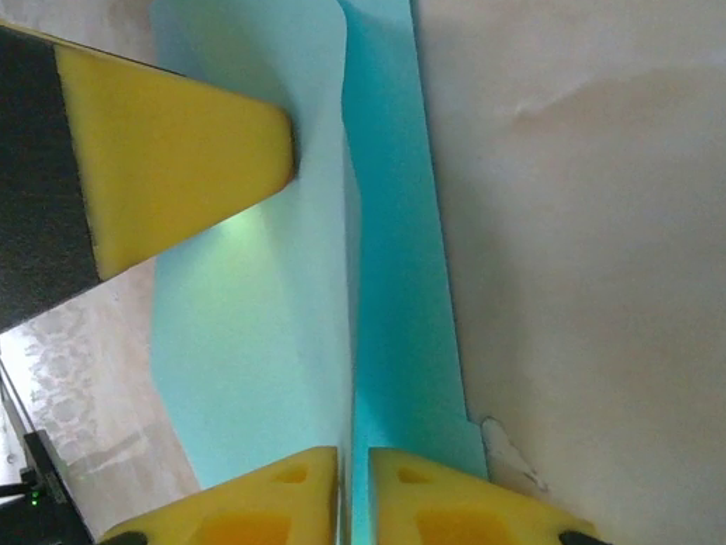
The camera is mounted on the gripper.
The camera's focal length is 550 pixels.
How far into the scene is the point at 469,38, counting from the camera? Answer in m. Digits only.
0.073
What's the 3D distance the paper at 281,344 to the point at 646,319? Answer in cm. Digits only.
7.7
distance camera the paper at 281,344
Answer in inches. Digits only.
4.7
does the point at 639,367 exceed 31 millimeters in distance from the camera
yes
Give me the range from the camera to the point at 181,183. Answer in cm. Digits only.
8.8
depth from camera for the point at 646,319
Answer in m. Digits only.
0.061
